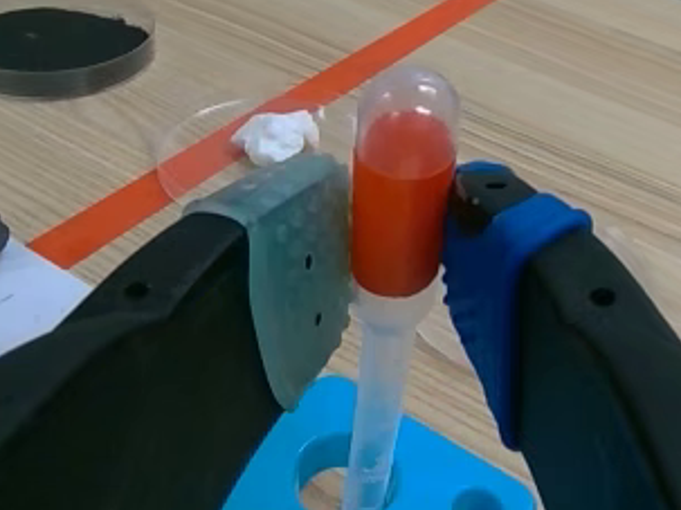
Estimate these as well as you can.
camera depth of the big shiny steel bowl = Not found
the dropper camera range = 11.3 centimeters
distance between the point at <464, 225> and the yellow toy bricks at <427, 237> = Yellow toy bricks not visible
depth reading for the point at <241, 7> = 46.1 centimeters
